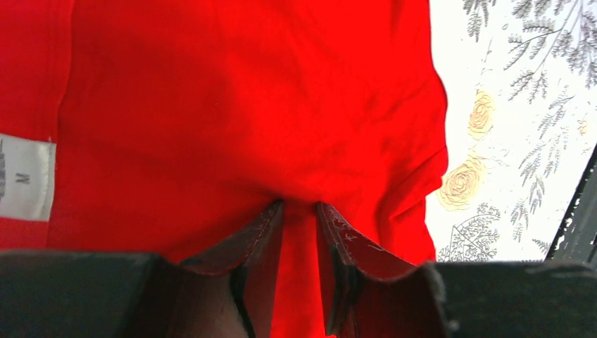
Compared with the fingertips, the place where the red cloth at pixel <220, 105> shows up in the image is higher.
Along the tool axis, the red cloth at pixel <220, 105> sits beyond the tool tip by 2.2 cm.
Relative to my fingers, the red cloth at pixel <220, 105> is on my left.
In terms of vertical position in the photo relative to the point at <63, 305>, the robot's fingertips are further up.
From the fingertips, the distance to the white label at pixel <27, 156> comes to 11.0 cm.
